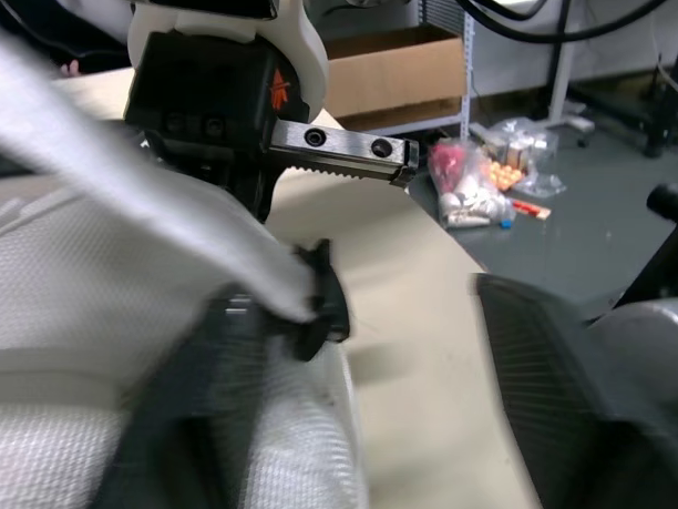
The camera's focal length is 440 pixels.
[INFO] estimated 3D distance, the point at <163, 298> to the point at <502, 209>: 1.360 meters
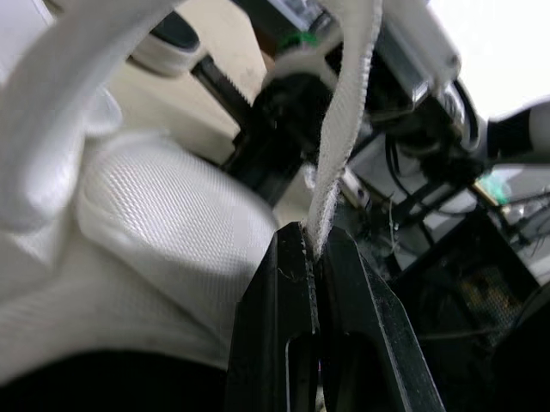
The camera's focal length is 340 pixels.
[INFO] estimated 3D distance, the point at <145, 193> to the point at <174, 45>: 0.213 meters
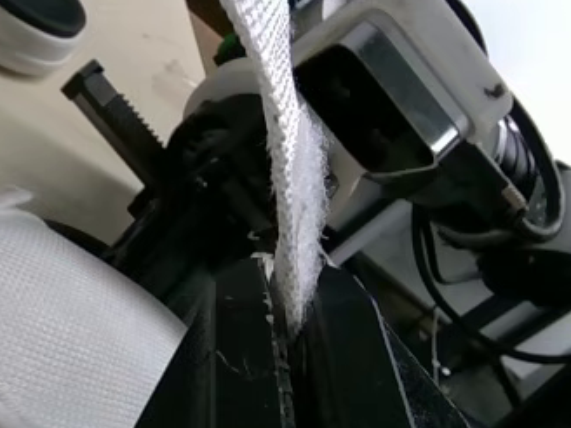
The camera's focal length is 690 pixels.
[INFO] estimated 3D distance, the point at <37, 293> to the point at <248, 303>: 0.056 meters
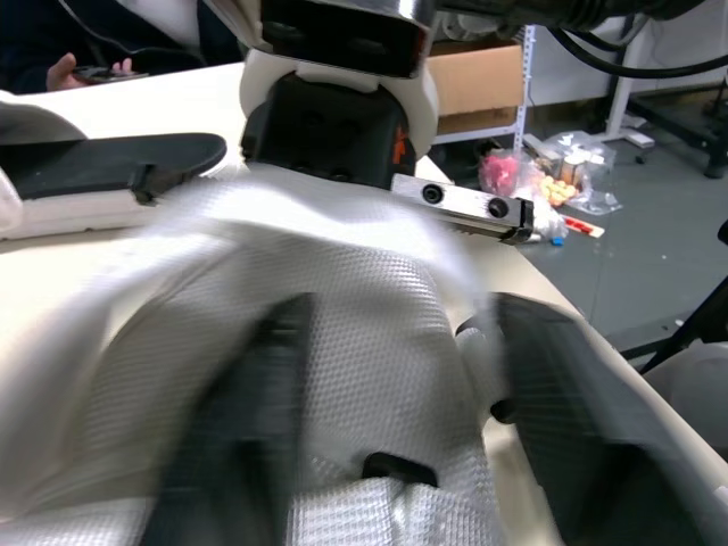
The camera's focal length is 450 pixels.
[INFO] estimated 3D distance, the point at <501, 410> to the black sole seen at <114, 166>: 0.262 meters
